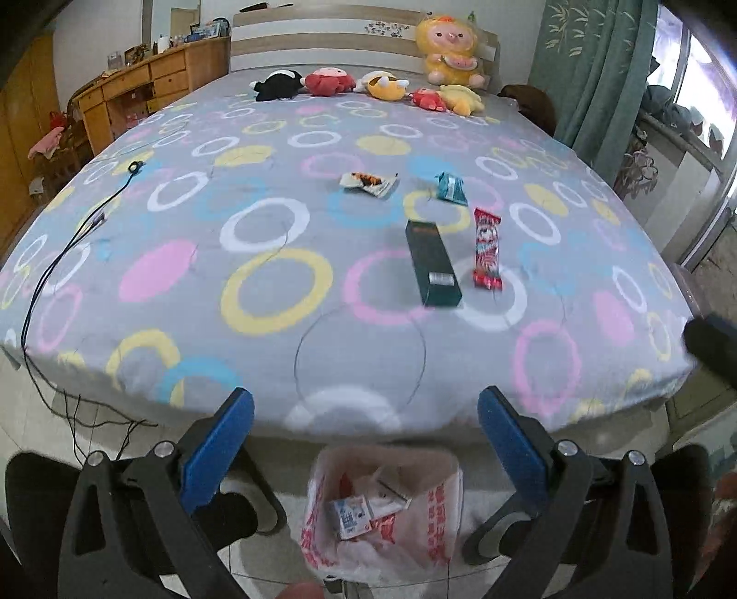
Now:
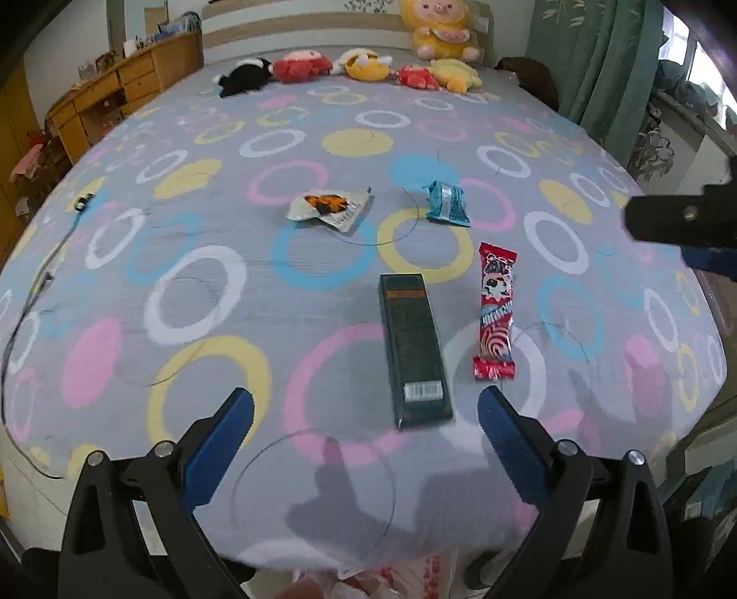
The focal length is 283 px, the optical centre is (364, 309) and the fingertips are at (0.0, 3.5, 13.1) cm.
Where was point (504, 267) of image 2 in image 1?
[491, 223]
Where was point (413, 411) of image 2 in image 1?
[433, 296]
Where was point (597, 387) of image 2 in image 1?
[569, 313]
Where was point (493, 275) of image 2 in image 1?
[483, 226]
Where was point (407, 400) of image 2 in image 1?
[431, 282]
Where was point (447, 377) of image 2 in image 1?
[456, 276]
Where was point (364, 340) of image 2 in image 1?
[398, 257]
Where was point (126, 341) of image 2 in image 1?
[201, 253]
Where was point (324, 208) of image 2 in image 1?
[366, 181]
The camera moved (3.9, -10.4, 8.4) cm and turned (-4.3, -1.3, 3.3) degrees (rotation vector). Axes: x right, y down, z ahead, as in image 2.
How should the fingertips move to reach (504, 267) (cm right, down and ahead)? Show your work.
In image 1: (491, 223)
Lens distortion: too large to triangulate
Depth by eye ≈ 22.0 cm
Right of the camera ≈ 11.9 cm
Down from the camera ≈ -3.6 cm
Offset = (right, down, depth) - fingertips = (11.9, -3.6, 22.0) - (0.0, 3.5, 13.1) = (11.9, -7.1, 8.9) cm
Between the fingers? no
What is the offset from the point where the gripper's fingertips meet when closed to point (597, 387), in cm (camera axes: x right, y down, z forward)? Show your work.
In image 1: (569, 313)
Lens distortion: too large to triangulate
Depth by eye ≈ 19.2 cm
Right of the camera ≈ 21.9 cm
Down from the camera ≈ 7.3 cm
Offset = (right, down, depth) - fingertips = (21.9, 7.3, 19.2) - (0.0, 3.5, 13.1) = (21.9, 3.8, 6.1) cm
Between the fingers? no
